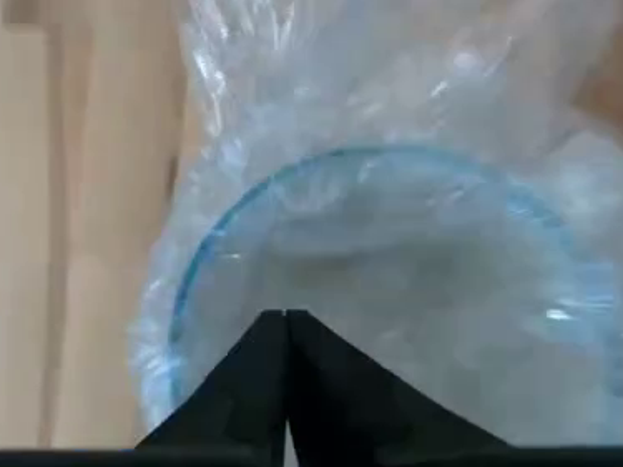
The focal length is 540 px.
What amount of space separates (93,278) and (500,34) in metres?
0.19

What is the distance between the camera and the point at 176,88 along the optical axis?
22.5cm

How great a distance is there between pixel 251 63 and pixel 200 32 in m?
0.03

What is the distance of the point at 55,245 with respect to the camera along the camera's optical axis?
0.718 ft

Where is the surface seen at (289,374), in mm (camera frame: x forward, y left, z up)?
(85, 4, -22)

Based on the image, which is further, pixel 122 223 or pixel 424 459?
pixel 122 223

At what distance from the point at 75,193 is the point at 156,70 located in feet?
0.21

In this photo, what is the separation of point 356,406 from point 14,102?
0.23 metres

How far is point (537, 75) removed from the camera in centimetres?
22.3

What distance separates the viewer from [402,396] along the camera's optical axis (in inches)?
2.82

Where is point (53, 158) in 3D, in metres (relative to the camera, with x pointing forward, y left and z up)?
(0.223, 0.112, 0.033)

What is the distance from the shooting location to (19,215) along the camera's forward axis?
0.724ft

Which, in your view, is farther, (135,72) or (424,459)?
(135,72)

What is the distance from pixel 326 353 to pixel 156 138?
16.5 centimetres

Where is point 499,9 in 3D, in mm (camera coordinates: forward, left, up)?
(226, -73, 89)

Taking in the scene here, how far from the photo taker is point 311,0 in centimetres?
21.9

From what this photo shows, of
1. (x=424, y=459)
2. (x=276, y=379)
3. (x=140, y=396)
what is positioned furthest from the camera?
(x=140, y=396)

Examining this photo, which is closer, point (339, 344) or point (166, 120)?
point (339, 344)

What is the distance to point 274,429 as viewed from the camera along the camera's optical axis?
0.210 feet

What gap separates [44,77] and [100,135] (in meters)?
0.04

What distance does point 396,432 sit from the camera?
0.06 meters

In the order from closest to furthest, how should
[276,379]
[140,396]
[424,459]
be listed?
[424,459]
[276,379]
[140,396]

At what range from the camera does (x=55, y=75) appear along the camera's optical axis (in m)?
0.23
